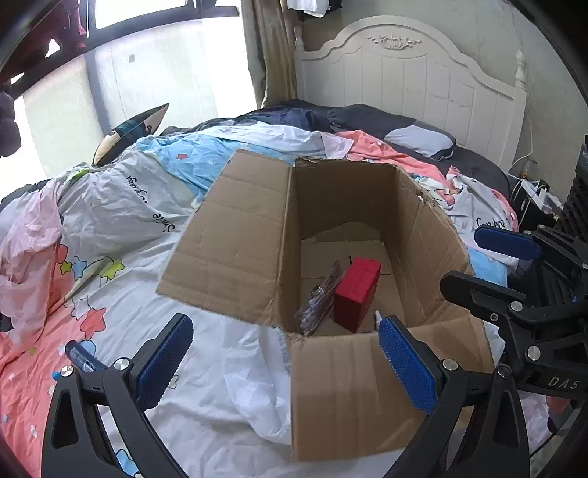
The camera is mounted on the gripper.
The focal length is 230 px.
distance camera to the point at <279, 248>: 7.3 inches
more remote of the point at <308, 417> and the point at <400, 249>: the point at <400, 249>
the point at <153, 137> or the point at <249, 443> farther away: the point at <153, 137>
